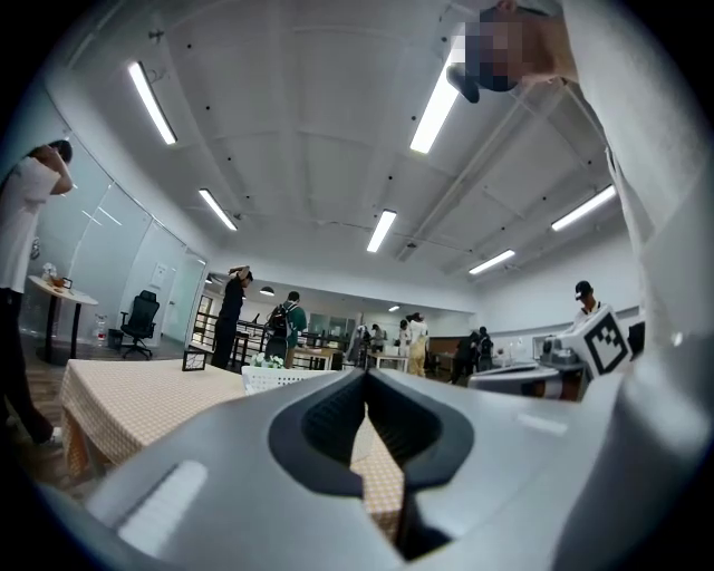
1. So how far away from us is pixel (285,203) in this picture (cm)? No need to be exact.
326 cm.
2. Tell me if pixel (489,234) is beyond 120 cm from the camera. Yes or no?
Yes.
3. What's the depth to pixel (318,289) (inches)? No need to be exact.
154 in.
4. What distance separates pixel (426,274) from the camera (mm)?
4481 mm.
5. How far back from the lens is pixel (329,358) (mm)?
2569 mm.
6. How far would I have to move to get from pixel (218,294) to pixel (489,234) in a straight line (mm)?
7984 mm.
